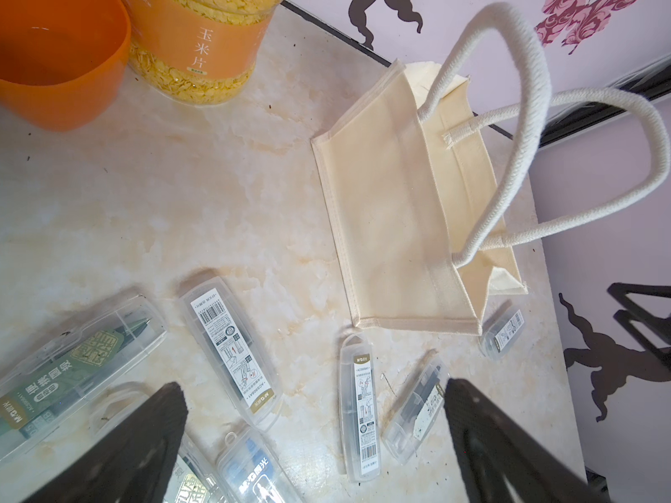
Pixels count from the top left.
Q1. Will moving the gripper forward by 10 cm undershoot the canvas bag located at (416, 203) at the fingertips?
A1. Yes

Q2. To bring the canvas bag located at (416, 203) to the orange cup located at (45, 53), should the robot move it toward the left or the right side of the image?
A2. Left

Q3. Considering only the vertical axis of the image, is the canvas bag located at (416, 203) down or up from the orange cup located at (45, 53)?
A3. Down

